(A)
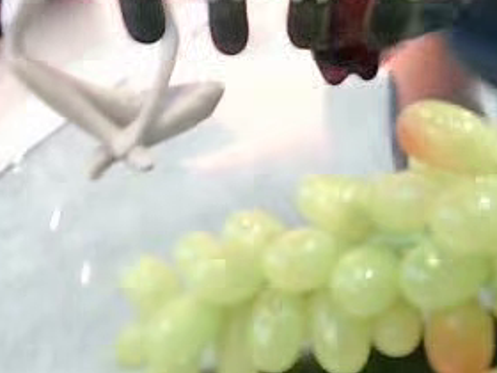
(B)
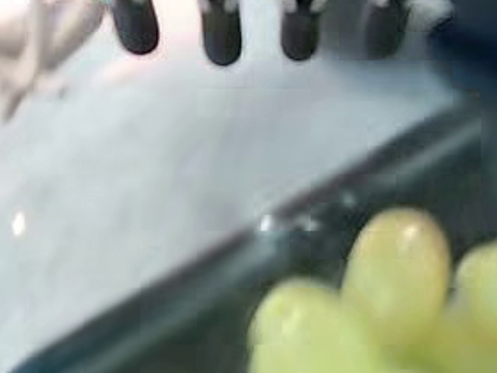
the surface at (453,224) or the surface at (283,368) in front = The surface at (283,368).
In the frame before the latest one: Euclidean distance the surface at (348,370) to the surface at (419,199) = 6.9 centimetres.
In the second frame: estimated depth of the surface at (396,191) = 27.3 centimetres.
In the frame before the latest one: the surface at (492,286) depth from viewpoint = 18.7 centimetres.
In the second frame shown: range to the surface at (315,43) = 17.6 centimetres.
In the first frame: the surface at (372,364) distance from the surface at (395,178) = 7.4 centimetres.
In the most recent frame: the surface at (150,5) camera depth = 16.3 centimetres.
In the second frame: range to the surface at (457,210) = 24.6 centimetres.
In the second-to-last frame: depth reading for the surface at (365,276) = 20.3 centimetres.
